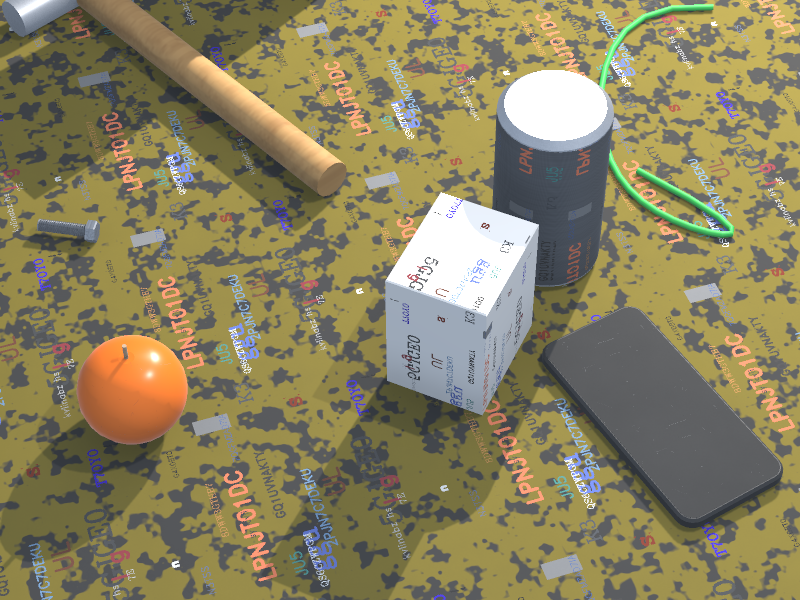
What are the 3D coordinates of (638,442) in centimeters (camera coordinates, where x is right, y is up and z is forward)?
(13.3, -7.9, 103.7)

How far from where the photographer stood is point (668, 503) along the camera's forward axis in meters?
1.011

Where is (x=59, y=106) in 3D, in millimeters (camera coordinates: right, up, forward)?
(-224, 127, 1228)

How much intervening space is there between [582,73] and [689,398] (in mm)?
284

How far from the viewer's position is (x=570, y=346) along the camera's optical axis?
42.60 inches

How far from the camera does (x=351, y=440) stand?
3.442 ft

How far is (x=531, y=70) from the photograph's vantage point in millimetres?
1249

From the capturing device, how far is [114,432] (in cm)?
101.9

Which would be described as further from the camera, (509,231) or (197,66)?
(197,66)

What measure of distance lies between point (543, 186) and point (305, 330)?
0.547 feet

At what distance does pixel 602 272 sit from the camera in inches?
44.50

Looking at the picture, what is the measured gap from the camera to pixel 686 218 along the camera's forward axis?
45.64 inches

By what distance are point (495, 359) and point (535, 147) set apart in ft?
0.395

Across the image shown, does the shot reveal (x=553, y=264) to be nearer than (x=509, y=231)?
No

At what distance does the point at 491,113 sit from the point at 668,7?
0.525 ft

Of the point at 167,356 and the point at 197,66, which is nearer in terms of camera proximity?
the point at 167,356

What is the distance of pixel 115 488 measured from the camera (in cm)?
102.9
